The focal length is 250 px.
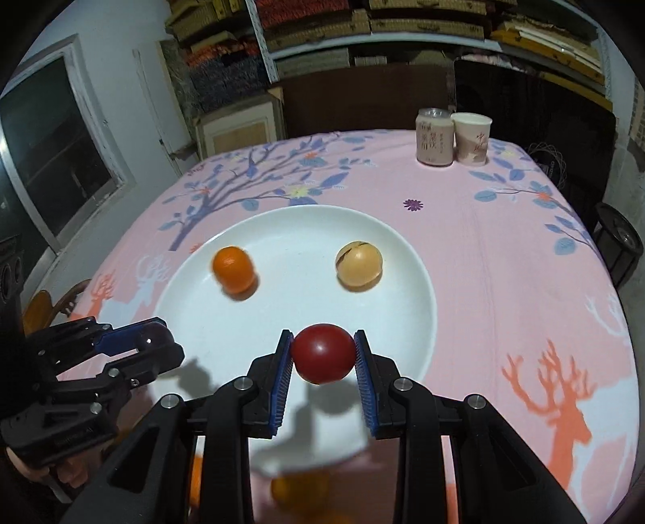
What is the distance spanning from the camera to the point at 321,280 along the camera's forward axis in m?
0.235

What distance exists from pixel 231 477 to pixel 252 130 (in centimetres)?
146.9

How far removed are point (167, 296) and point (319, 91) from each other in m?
1.228

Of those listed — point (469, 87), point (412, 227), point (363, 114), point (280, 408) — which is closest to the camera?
point (280, 408)

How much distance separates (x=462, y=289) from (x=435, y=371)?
8.4 centimetres

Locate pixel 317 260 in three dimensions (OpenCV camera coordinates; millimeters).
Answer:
(-7, -15, 253)

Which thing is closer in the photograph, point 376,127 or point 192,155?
point 376,127

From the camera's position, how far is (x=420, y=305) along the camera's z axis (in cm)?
17.5

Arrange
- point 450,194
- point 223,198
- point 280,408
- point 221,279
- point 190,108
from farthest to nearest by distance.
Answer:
point 190,108, point 223,198, point 450,194, point 221,279, point 280,408

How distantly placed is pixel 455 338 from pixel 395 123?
46.31 inches

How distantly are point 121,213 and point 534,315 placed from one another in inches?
63.41

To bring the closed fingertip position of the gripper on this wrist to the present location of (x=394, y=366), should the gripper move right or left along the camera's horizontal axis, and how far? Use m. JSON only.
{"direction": "right", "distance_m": 0.027}

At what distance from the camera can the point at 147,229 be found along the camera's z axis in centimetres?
40.6

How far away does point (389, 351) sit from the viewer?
0.174 metres

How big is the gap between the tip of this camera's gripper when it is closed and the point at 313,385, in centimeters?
6.2

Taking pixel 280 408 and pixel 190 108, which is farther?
pixel 190 108

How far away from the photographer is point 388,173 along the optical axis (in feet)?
1.184

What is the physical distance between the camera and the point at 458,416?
65 millimetres

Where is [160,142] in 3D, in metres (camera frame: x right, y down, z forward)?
(-1.001, -0.806, 1.110)

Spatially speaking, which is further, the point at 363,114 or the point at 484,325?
the point at 363,114

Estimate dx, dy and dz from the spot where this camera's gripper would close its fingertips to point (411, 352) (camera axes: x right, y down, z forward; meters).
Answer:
(0.058, 0.017, 0.027)

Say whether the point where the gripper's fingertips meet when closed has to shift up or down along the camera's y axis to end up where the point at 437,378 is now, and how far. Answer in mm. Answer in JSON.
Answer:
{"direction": "down", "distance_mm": 40}

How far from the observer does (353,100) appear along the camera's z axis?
39.08 inches

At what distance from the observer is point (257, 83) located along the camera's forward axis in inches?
42.68

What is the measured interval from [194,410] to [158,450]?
0.082ft

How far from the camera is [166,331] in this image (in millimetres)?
136

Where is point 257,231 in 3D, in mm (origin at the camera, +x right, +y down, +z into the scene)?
(-77, -50, 277)
